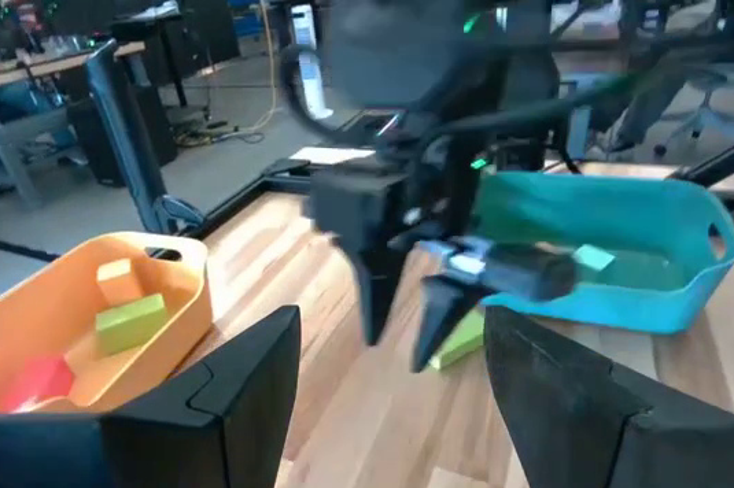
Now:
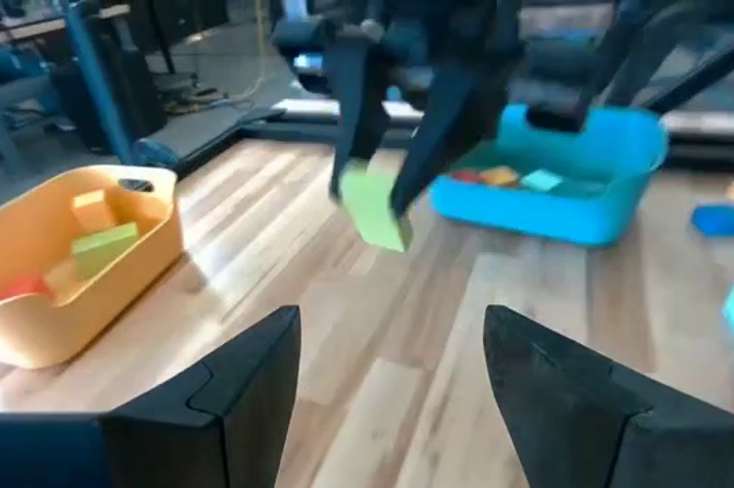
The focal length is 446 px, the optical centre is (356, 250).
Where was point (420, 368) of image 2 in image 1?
[486, 481]
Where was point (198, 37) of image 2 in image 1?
[209, 70]
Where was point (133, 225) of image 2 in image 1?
[160, 297]
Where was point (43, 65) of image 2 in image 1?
[58, 97]
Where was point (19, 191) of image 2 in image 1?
[31, 223]
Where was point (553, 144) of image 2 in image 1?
[602, 210]
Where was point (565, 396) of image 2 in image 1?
on the gripper
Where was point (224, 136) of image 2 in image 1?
[247, 190]
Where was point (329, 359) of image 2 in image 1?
[382, 467]
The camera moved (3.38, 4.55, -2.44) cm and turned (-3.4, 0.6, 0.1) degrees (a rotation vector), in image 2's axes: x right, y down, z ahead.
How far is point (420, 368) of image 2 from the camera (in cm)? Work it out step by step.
Match in image 1: (486, 481)
Lens distortion: small
Without the rotation = (486, 481) rotated by (3.4, -0.6, -0.1) degrees = (478, 448)
Parallax in y = 448 − 368 = 80 px
Pixels from centre = 448 − 250 = 198 px
Depth = (focal length × move down − pixels from centre × move ahead) ÷ parallax = (446 × 4.55 − 198 × (-2.44)) ÷ 80 = (2029.3 − (-483.12)) ÷ 80 = 2512.42 ÷ 80 = 31.4 cm
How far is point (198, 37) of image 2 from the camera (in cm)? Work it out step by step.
Match in image 1: (209, 70)
Lens distortion: small
Without the rotation = (209, 70) rotated by (3.4, -0.6, -0.1) degrees = (199, 38)
Parallax in x = 199 − 198 = 1 px, too small to triangulate
Depth ≈ 440.4 cm
